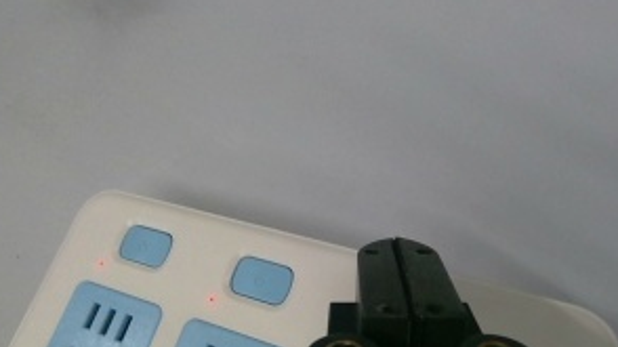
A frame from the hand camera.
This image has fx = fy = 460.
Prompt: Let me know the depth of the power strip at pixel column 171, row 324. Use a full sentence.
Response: In camera coordinates, the power strip at pixel column 171, row 324 has a depth of 128 millimeters.

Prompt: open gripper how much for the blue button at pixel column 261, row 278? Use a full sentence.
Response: The real-world width of the blue button at pixel column 261, row 278 is close to 11 millimeters.

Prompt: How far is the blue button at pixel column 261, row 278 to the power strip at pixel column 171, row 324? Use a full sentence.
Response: The power strip at pixel column 171, row 324 lies at a distance from the blue button at pixel column 261, row 278 of about 29 millimeters.

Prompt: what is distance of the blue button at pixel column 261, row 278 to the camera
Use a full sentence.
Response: From the lens, the blue button at pixel column 261, row 278 is about 127 millimeters away.

